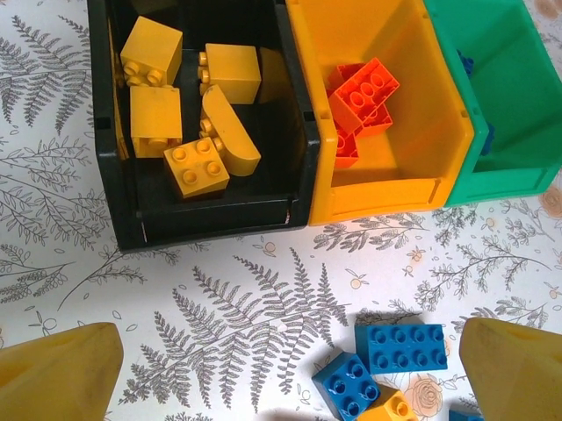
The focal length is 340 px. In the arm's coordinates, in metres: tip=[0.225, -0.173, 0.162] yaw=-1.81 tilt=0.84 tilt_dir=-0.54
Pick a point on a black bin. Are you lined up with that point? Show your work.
Black bin: pixel (268, 201)
Going straight down, the gripper lands at: (219, 334)
Gap right in the picture ≈ 0.021 m
Gap up in the picture ≈ 0.080 m
Picture right, in the arm's axes = (cos(yaw), sin(yaw)) = (cos(-1.81), sin(-1.81)) = (-0.237, -0.972)
Picture up, in the arm's axes = (-sin(yaw), cos(yaw)) = (0.972, -0.237)
Move = gap right * picture right + gap up * picture up = 0.021 * (-0.237, -0.972) + 0.080 * (0.972, -0.237) = (0.073, -0.039) m
New position = tip + move = (0.225, -0.173) + (0.073, -0.039) = (0.298, -0.212) m
Length of the move = sqrt(0.073^2 + (-0.039)^2) = 0.083 m
Lined up (within 0.02 m)? 0.083 >= 0.02, so no
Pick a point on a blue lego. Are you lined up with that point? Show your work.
Blue lego: pixel (348, 389)
Going straight down, the gripper lands at: (219, 334)
Gap right in the picture ≈ 0.083 m
Gap up in the picture ≈ -0.035 m
Picture right, in the arm's axes = (cos(yaw), sin(yaw)) = (cos(-1.81), sin(-1.81)) = (-0.237, -0.972)
Picture up, in the arm's axes = (-sin(yaw), cos(yaw)) = (0.972, -0.237)
Move = gap right * picture right + gap up * picture up = 0.083 * (-0.237, -0.972) + (-0.035) * (0.972, -0.237) = (-0.054, -0.072) m
New position = tip + move = (0.225, -0.173) + (-0.054, -0.072) = (0.171, -0.245) m
Length of the move = sqrt((-0.054)^2 + (-0.072)^2) = 0.090 m
Lined up (within 0.02 m)? 0.090 >= 0.02, so no
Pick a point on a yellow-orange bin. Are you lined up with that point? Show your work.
Yellow-orange bin: pixel (407, 168)
Going straight down, the gripper lands at: (219, 334)
Gap right in the picture ≈ 0.154 m
Gap up in the picture ≈ 0.134 m
Picture right, in the arm's axes = (cos(yaw), sin(yaw)) = (cos(-1.81), sin(-1.81)) = (-0.237, -0.972)
Picture up, in the arm's axes = (-sin(yaw), cos(yaw)) = (0.972, -0.237)
Move = gap right * picture right + gap up * picture up = 0.154 * (-0.237, -0.972) + 0.134 * (0.972, -0.237) = (0.094, -0.181) m
New position = tip + move = (0.225, -0.173) + (0.094, -0.181) = (0.319, -0.354) m
Length of the move = sqrt(0.094^2 + (-0.181)^2) = 0.204 m
Lined up (within 0.02 m)? 0.204 >= 0.02, so no
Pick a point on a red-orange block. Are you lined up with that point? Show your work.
Red-orange block: pixel (365, 91)
Going straight down, the gripper lands at: (219, 334)
Gap right in the picture ≈ 0.100 m
Gap up in the picture ≈ 0.181 m
Picture right, in the arm's axes = (cos(yaw), sin(yaw)) = (cos(-1.81), sin(-1.81)) = (-0.237, -0.972)
Picture up, in the arm's axes = (-sin(yaw), cos(yaw)) = (0.972, -0.237)
Move = gap right * picture right + gap up * picture up = 0.100 * (-0.237, -0.972) + 0.181 * (0.972, -0.237) = (0.152, -0.140) m
New position = tip + move = (0.225, -0.173) + (0.152, -0.140) = (0.377, -0.313) m
Length of the move = sqrt(0.152^2 + (-0.140)^2) = 0.207 m
Lined up (within 0.02 m)? 0.207 >= 0.02, so no
